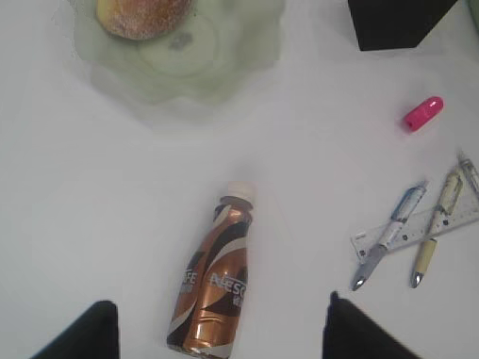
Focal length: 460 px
Q1. Determine the axial distance between the fingertips and the bread.
A1. Around 15.9 inches to go.

Q2. The gripper needs to line up with the bread; what side-to-side move does that take?
A2. Probably 3.4 inches to the left.

Q3. Say whether I should move up or down, in my camera's view, to point at the bread.
A3. It's up.

